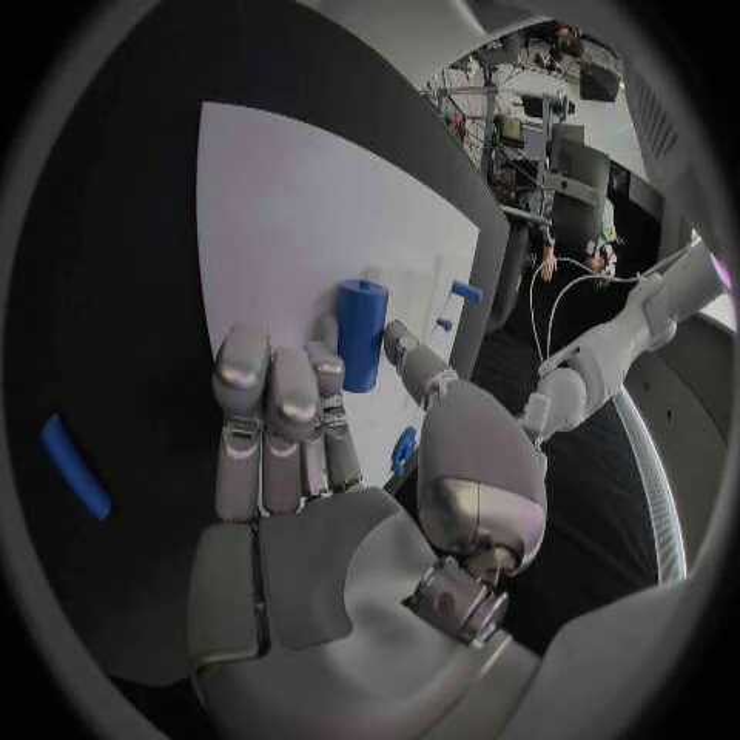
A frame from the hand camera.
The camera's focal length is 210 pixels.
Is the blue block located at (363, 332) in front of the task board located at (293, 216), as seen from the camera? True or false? false
